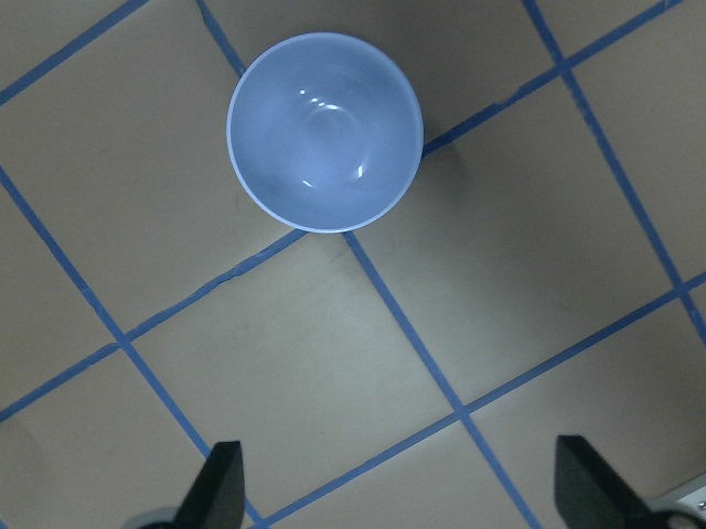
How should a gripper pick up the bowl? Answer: Pinch its rim gently.
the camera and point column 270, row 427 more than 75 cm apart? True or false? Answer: false
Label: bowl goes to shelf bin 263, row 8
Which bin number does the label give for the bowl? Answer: The label gives bin 263.
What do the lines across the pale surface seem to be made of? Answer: They look like strips of tape.
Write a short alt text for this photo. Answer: A shiny, empty bowl sits on a pale surface marked with a grid of lines, with dark gripper fingers at the bottom edge.
